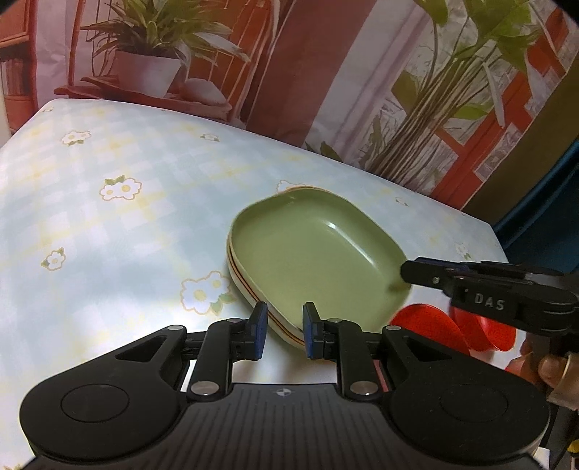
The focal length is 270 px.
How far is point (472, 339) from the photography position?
0.825 ft

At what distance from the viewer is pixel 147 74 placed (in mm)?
383

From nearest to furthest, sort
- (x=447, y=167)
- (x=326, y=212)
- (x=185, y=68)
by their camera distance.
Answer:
(x=326, y=212), (x=185, y=68), (x=447, y=167)

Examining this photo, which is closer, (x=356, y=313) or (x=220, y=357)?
(x=220, y=357)

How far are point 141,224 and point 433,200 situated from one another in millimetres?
502

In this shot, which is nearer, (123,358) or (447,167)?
(123,358)

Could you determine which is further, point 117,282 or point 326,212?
point 326,212

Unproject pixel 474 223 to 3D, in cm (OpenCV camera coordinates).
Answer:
(42.8, -4.2, 49.7)

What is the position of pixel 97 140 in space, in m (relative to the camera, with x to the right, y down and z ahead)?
(-0.245, -0.134, 0.273)

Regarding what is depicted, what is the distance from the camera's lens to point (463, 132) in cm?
39.9

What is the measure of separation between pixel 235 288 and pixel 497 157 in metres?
0.571

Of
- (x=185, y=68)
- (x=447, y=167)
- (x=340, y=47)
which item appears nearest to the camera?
(x=340, y=47)

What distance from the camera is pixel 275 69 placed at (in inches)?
15.02

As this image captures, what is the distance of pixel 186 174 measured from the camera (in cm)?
28.8

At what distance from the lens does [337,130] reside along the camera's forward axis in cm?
46.0

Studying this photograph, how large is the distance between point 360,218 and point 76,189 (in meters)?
0.302

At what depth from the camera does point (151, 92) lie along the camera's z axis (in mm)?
414

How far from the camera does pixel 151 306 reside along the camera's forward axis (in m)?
0.191

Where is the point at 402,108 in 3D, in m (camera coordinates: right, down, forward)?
(0.208, -0.236, 0.400)

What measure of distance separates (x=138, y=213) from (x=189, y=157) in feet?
0.348

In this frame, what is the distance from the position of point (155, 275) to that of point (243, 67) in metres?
0.368

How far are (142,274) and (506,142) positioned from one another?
0.648m

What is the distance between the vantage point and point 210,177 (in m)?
0.297
